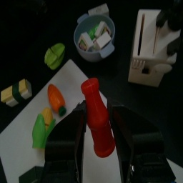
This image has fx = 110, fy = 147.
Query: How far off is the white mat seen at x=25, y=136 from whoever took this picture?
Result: About 29.2 centimetres
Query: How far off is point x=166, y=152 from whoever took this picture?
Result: About 22.2 centimetres
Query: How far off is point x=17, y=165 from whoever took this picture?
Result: About 26.6 centimetres
